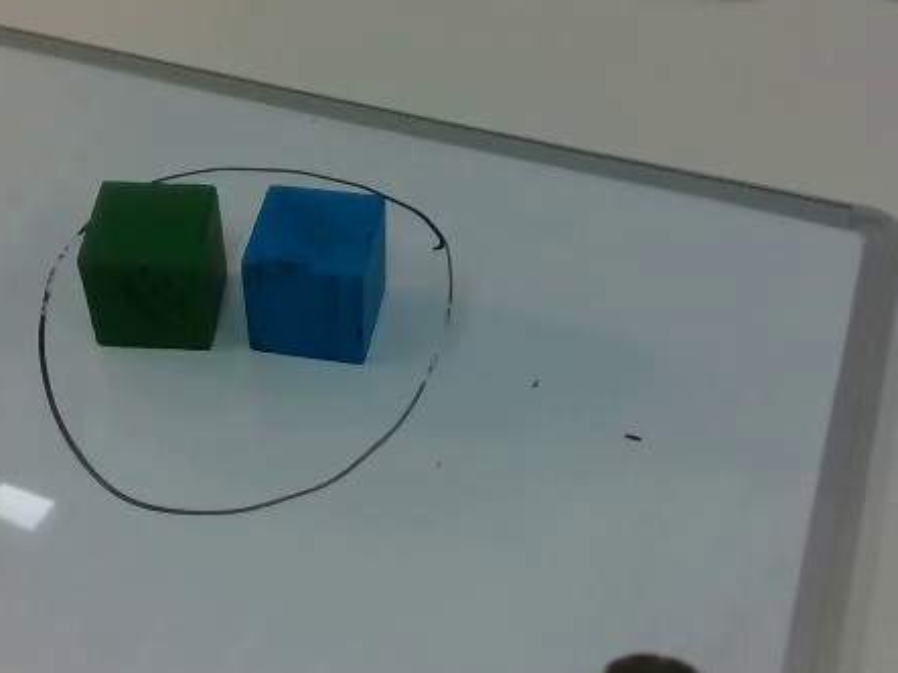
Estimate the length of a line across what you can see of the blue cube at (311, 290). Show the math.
Physical size: about 6.9 cm
Edges: (303, 358), (324, 189)
Size in the image = sqrt((324 - 303)^2 + (358 - 189)^2) = 170 px
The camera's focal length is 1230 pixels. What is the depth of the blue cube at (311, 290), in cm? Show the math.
Distance from the camera = focal length * physical size / size in the image = 1230 * 6.9 / 170 = 49.9 cm
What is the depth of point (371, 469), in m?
0.47
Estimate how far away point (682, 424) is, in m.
0.48
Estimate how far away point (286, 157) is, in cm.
59.9
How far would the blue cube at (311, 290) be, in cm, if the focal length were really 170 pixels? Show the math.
Distance from the camera = focal length * physical size / size in the image = 170 * 6.9 / 170 = 6.9 cm
